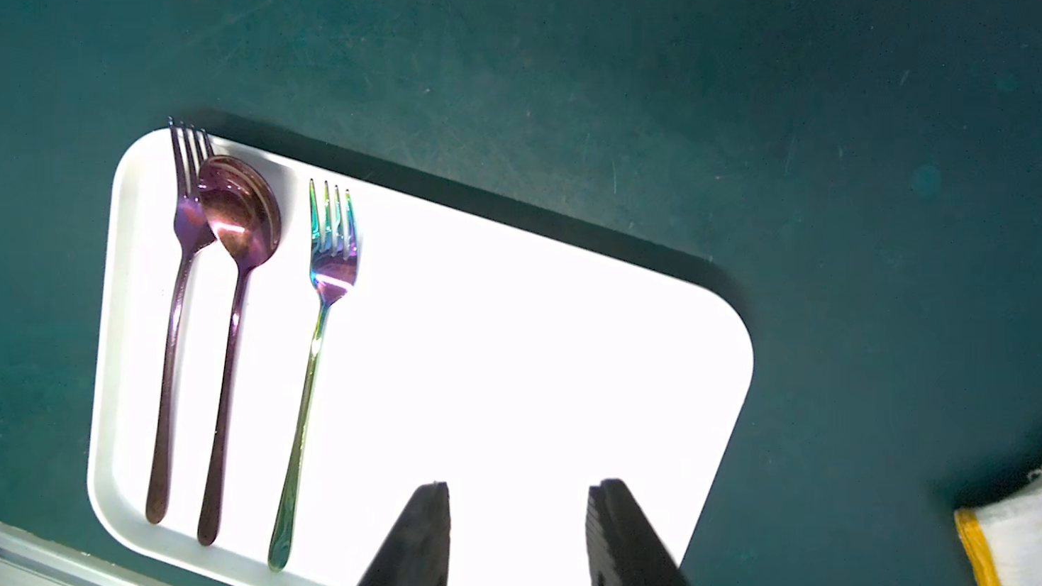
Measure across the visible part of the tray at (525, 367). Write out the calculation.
Actual span ≈ 31.5 cm
Opposite edges: (101, 320), (699, 513)
Span in pixels = √((699 − 101)² + (513 − 320)²) = 628 px
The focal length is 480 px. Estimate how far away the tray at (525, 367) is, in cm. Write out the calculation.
Distance from the camera = focal length × actual span ÷ span in pixels = 480 × 31.5 ÷ 628 = 24.1 cm
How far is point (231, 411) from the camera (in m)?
0.254
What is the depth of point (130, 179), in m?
0.229
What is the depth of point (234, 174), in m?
0.212
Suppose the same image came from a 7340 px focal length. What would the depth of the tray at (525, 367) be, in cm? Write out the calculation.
Distance from the camera = focal length × actual span ÷ span in pixels = 7340 × 31.5 ÷ 628 = 368.2 cm
